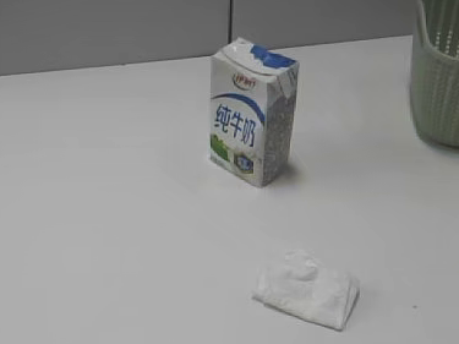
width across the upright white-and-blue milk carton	3 inches
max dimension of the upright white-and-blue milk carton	4 inches
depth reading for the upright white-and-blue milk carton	18 inches
